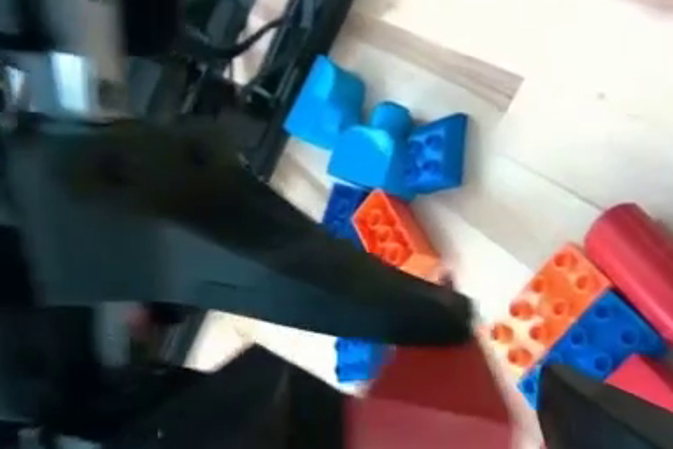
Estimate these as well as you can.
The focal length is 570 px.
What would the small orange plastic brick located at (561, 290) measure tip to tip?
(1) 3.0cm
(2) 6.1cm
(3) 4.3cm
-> 2
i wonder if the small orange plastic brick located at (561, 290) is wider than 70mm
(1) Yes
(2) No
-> 2
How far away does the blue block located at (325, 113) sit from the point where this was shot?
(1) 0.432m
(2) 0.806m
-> 1
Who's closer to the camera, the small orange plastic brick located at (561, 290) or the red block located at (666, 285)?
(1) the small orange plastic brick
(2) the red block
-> 2
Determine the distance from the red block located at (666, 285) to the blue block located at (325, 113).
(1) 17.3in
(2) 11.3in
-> 2
